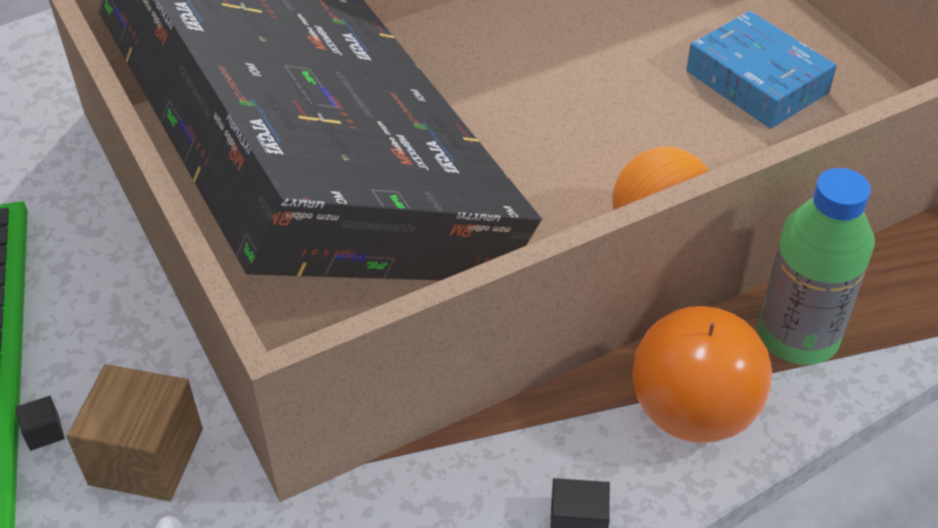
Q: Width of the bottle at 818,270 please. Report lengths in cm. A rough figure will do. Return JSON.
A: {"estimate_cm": 5}
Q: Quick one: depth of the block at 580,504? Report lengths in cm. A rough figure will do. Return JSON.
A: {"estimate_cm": 70}
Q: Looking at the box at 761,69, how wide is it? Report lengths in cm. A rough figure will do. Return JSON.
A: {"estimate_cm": 10}
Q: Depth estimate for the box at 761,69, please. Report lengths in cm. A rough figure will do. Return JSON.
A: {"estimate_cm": 94}
